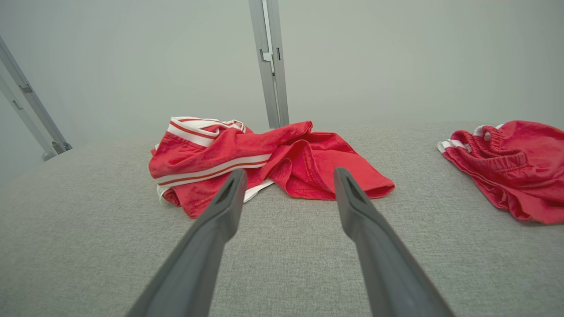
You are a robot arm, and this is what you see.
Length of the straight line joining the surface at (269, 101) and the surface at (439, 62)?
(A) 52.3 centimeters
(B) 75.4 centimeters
(A) 52.3 centimeters
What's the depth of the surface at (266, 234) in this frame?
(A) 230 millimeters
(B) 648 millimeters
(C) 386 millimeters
(A) 230 millimeters
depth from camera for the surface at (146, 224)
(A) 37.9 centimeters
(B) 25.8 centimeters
(B) 25.8 centimeters
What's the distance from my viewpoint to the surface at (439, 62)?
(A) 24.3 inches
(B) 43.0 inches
(A) 24.3 inches
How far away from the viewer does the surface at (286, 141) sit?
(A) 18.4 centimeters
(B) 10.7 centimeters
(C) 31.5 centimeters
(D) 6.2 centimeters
(C) 31.5 centimeters
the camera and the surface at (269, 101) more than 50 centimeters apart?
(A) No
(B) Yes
(B) Yes
